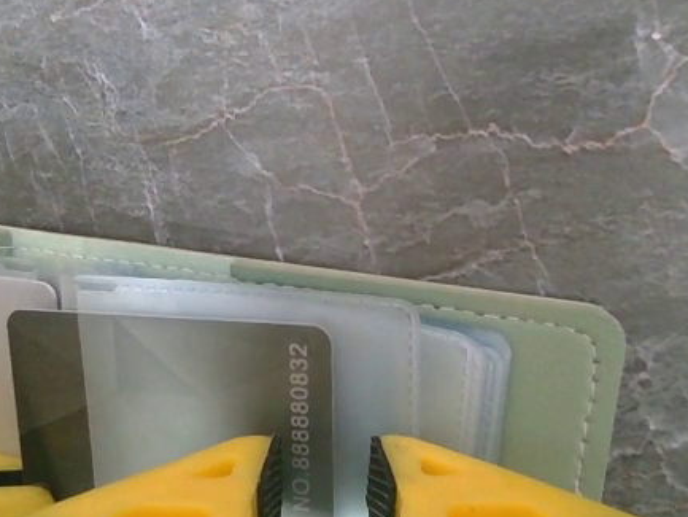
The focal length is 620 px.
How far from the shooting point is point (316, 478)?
0.096m

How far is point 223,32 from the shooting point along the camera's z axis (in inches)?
3.66

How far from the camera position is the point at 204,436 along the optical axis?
99 mm

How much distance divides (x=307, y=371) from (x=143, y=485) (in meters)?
0.028

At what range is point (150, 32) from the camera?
96 millimetres

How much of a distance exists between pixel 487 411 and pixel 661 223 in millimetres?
34

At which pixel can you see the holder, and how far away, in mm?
[558,361], 86 mm

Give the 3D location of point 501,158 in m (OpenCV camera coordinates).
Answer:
(0.022, -0.014, 0.086)

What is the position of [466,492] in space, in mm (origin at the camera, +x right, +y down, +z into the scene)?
(14, 27, 73)

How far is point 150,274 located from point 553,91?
68 mm

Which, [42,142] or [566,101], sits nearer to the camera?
[566,101]

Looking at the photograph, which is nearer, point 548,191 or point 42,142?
point 548,191

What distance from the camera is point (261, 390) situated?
9.5 centimetres

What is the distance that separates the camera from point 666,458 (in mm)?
89

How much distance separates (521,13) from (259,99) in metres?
0.039

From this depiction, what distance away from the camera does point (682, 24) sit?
0.077 meters

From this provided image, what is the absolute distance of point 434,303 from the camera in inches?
3.63
